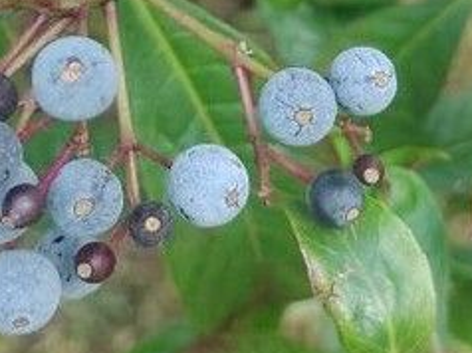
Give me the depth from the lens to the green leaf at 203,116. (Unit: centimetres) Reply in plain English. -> The green leaf at 203,116 has a depth from the camera of 27.2 cm.
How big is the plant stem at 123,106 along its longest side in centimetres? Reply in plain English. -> End to end, the plant stem at 123,106 spans about 2.4 cm.
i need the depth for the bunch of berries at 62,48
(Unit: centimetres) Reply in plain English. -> The distance between the camera and the bunch of berries at 62,48 comes out to 22.7 cm.
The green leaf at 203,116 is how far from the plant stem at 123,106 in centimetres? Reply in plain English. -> The plant stem at 123,106 and the green leaf at 203,116 are 2.8 cm apart.
